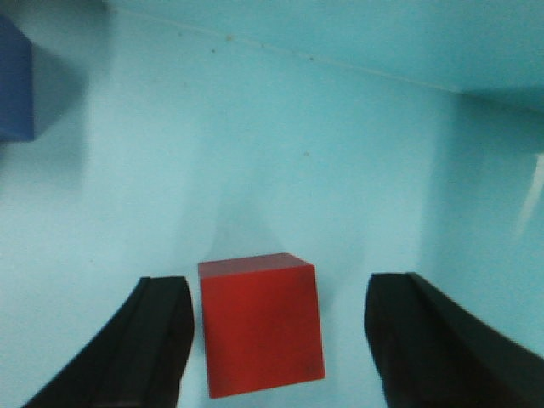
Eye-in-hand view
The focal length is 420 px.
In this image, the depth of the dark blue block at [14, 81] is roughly 5.2 inches.
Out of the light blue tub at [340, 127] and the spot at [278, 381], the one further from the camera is the light blue tub at [340, 127].
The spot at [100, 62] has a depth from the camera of 6.1 inches.
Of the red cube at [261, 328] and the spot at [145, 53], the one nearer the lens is the red cube at [261, 328].
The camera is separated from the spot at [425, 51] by 5.9 inches.
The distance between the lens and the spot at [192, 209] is 6.4 inches.
